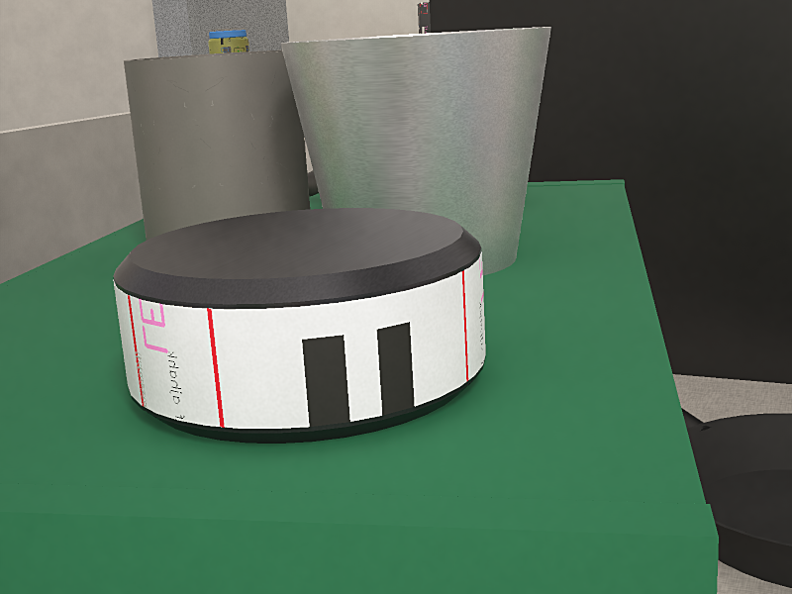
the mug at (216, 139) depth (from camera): 359 mm
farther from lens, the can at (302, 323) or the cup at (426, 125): The cup
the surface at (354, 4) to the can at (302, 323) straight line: 3700 mm
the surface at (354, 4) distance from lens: 3721 mm
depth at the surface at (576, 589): 163 mm
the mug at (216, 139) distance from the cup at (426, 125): 94 mm
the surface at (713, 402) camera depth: 1015 mm
